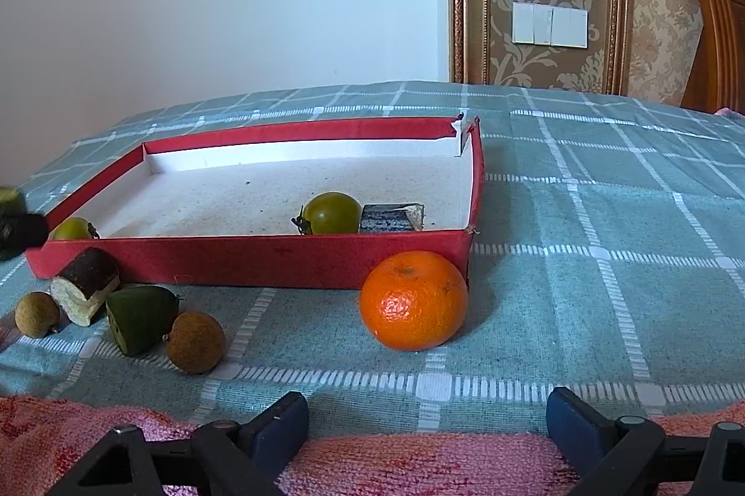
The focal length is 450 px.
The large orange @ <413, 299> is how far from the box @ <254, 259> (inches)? roughly 3.6 in
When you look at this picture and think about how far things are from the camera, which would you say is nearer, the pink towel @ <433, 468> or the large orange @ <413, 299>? the pink towel
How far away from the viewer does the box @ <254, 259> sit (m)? roughly 0.211 m
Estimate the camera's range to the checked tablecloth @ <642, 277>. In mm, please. roughly 231 mm
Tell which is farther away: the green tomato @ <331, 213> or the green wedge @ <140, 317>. the green tomato
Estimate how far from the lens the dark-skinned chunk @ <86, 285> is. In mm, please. roughly 194 mm
